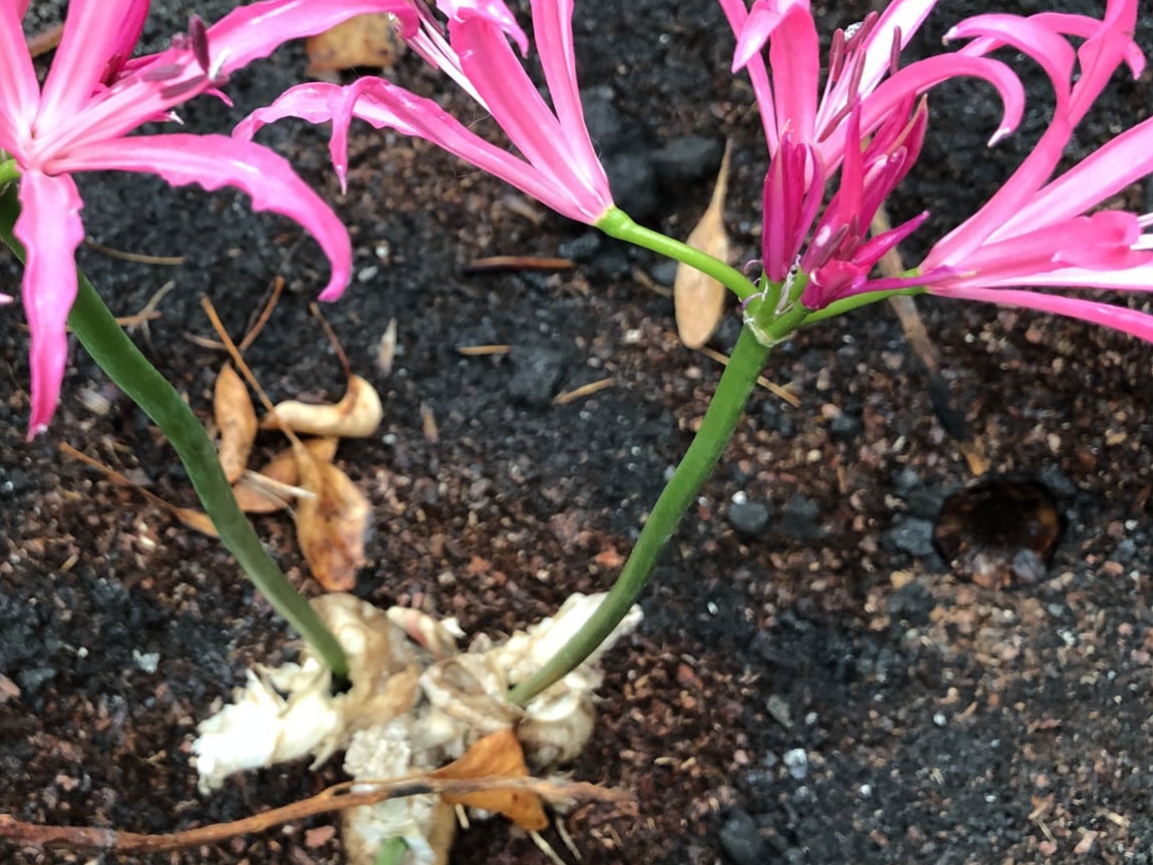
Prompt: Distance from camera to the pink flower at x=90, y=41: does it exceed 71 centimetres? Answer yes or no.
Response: No.

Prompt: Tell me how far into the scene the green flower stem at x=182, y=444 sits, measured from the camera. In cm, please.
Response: Approx. 36.2 centimetres.

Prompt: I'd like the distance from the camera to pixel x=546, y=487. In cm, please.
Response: Approx. 53.4 centimetres.

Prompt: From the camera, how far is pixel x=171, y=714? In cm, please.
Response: Approx. 49.9 centimetres.

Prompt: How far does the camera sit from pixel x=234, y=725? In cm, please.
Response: Approx. 49.1 centimetres.

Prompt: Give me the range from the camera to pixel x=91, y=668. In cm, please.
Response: Approx. 49.7 centimetres.

